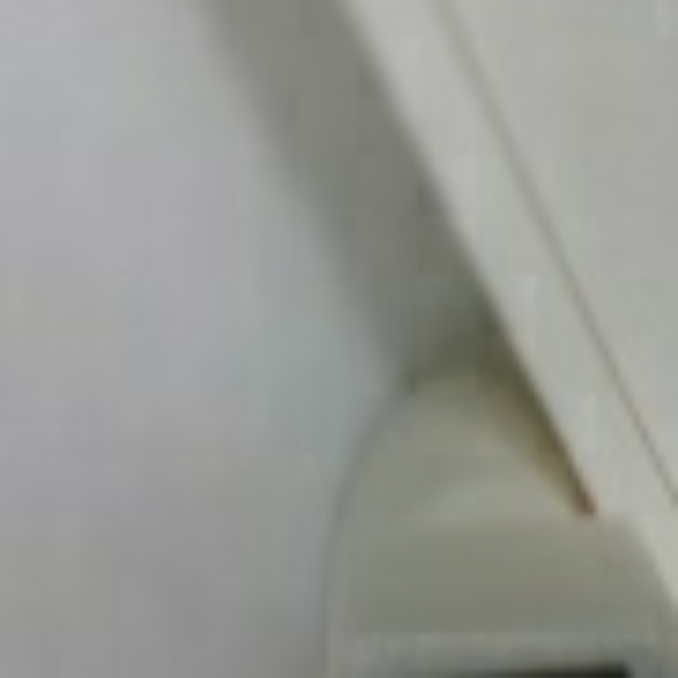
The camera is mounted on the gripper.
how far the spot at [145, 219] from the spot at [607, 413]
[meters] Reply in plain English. As the crow flies, the spot at [145, 219] to the spot at [607, 413] is 0.056 meters.
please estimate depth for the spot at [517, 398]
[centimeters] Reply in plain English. Relative to the camera, the spot at [517, 398] sits at a depth of 13.2 centimeters.
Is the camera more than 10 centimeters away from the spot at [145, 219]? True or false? True
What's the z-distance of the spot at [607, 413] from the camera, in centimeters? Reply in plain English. In camera coordinates, the spot at [607, 413] has a depth of 11.8 centimeters.
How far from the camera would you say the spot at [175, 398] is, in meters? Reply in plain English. Seen from the camera, the spot at [175, 398] lies at a depth of 0.144 meters.
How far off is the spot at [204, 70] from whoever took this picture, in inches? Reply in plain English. The distance between the lens and the spot at [204, 70] is 5.5 inches.
